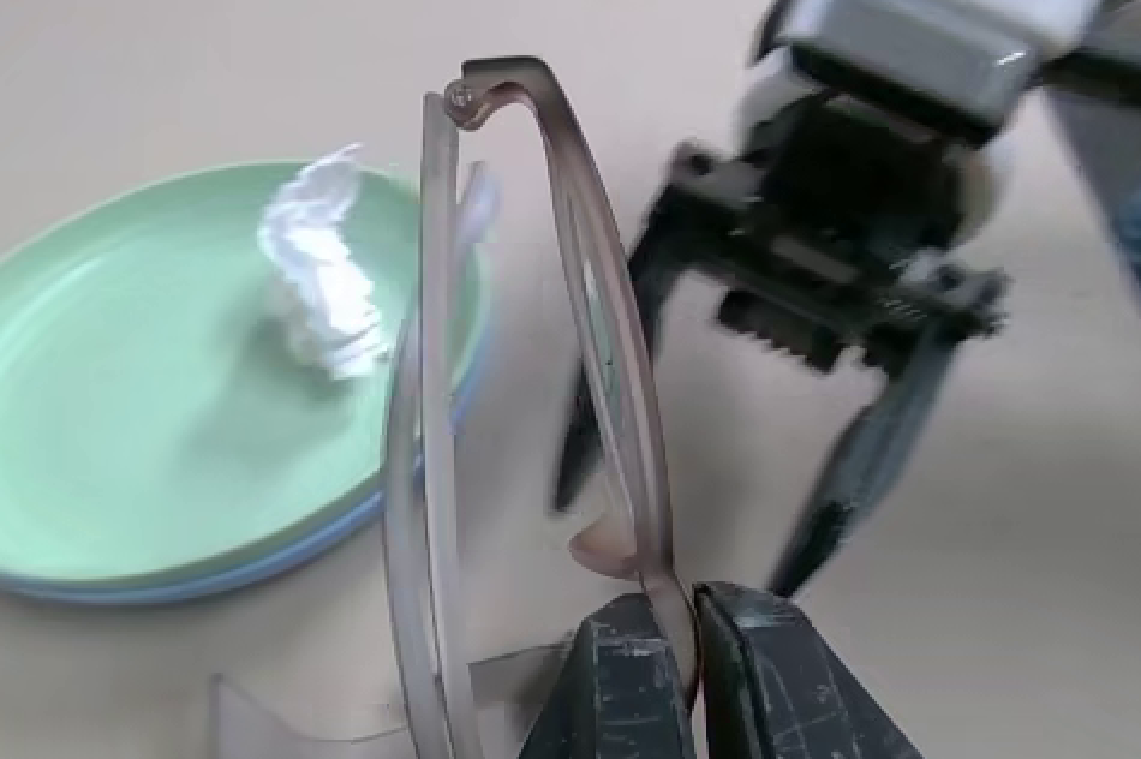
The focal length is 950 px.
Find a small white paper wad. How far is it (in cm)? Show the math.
Location: (323, 275)
Edge pixels: (304, 166), (338, 380)
Size in the image = √((338 - 304)² + (380 - 166)²) = 217 px
Real size ≈ 6.6 cm
Distance from the camera = focal length × real size / size in the image = 950 × 6.6 / 217 = 28.9 cm
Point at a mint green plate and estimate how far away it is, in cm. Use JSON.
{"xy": [78, 416], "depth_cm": 31.6}
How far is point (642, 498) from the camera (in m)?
0.111
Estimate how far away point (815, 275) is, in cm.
21.1
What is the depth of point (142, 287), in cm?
35.1
